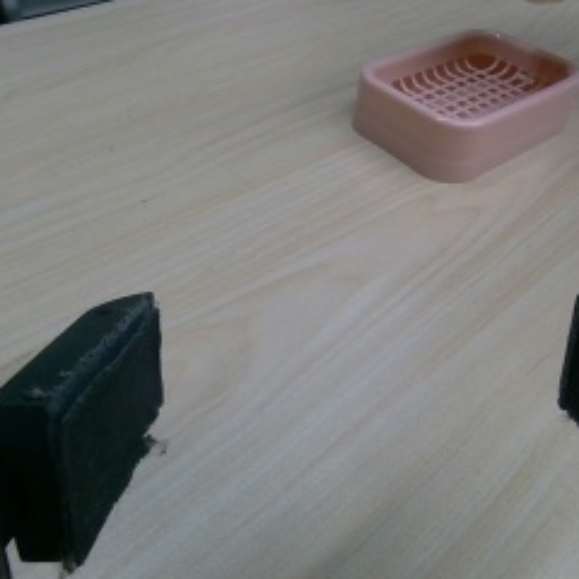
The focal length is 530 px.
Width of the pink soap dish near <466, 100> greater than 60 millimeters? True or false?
True
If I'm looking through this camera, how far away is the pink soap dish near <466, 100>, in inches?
12.2 inches
